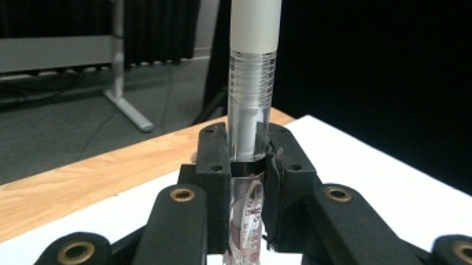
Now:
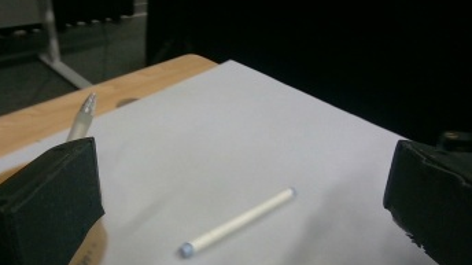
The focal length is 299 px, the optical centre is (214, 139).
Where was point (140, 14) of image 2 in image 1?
[199, 57]
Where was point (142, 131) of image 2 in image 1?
hidden
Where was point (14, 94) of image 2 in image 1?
[78, 125]
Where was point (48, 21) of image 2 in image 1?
[118, 61]
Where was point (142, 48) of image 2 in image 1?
[200, 91]
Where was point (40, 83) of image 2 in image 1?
[102, 117]
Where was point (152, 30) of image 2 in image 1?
[213, 75]
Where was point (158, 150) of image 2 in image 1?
hidden
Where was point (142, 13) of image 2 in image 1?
[201, 56]
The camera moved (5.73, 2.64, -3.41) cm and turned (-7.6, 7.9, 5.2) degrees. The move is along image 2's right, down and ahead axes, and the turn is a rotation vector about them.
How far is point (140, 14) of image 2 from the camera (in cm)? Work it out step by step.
In image 1: (199, 57)
Lens distortion: small
Corrected for the turn = (199, 57) rotated by (7.6, -7.9, -5.2) degrees = (146, 14)
Shift in x = 146 - 140 = 6 px, too small to triangulate
Depth ≈ 262.7 cm
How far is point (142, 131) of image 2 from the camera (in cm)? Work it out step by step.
In image 1: hidden, so can't triangulate
Depth ≈ 38.2 cm
